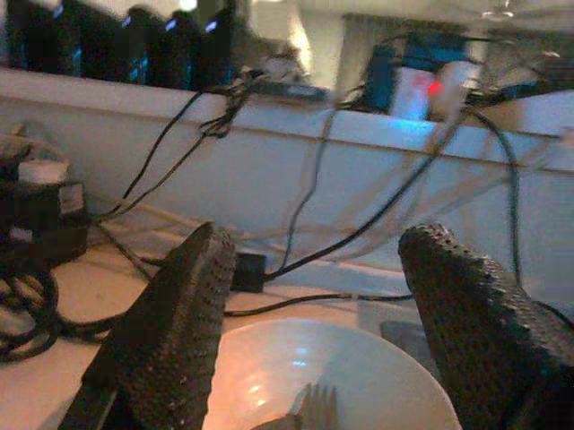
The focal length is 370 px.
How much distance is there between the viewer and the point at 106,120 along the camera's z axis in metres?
0.481

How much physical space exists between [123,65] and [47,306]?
34.7cm

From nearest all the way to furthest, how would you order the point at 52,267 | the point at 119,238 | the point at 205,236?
the point at 205,236
the point at 52,267
the point at 119,238

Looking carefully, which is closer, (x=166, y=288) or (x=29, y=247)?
(x=166, y=288)

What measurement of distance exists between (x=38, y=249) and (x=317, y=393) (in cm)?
36.2

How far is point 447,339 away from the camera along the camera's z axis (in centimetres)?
7.5

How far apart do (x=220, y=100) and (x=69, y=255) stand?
0.275 m

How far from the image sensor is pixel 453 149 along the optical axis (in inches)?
15.89

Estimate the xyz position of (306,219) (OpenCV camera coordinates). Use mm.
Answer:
(22, 4, 458)

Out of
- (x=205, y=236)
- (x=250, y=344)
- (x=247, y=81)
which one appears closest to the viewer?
(x=205, y=236)

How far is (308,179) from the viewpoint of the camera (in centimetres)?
44.3

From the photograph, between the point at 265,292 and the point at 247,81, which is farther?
the point at 265,292

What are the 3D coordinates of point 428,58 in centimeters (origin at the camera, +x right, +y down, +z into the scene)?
(17.1, -19.4, 44.1)

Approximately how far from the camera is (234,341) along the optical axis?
252 millimetres

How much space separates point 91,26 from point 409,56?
44.4 cm

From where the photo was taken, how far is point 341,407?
25.1cm

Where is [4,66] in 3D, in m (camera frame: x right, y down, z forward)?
(-0.405, -0.214, 0.514)

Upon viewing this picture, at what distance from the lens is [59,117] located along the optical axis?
49.5 centimetres

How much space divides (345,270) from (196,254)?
0.409 m

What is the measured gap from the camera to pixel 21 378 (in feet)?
0.940

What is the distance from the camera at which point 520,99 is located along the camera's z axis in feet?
1.249

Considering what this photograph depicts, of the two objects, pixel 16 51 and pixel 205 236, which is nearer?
pixel 205 236

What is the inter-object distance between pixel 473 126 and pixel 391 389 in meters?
0.294
